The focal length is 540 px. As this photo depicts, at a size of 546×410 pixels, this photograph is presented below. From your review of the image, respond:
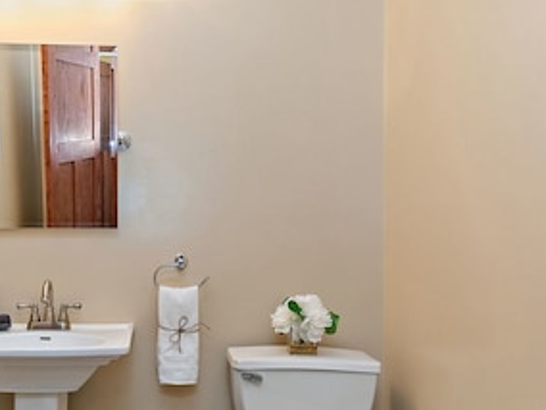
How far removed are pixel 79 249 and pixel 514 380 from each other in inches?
55.6

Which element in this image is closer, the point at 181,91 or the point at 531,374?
the point at 531,374

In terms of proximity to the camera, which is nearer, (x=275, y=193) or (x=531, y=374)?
(x=531, y=374)

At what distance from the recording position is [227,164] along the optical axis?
2.05 metres

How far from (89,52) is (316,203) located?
3.36 ft

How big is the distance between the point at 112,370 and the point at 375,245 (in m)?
1.11

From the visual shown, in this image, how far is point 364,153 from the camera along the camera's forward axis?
2.17 metres

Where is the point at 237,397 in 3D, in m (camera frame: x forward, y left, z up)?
(1.81, 0.13, -0.67)

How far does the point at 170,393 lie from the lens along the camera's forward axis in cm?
195

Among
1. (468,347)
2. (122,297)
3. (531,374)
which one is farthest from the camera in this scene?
(122,297)

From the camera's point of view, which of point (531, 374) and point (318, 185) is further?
point (318, 185)

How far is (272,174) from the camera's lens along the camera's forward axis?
6.84 feet

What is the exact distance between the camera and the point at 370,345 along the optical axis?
2120 millimetres

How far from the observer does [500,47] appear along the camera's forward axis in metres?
1.52

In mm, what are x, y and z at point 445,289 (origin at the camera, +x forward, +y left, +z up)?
(1737, -505, -264)

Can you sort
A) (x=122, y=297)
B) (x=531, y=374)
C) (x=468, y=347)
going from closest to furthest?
(x=531, y=374) < (x=468, y=347) < (x=122, y=297)

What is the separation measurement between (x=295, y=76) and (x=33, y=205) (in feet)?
3.62

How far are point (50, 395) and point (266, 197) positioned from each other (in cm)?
105

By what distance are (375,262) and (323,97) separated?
67cm

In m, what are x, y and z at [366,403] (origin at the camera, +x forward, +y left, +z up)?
(1.81, -0.29, -0.66)

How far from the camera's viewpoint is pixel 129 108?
6.47 feet

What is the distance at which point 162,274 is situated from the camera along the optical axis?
196 cm

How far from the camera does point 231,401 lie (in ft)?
6.51
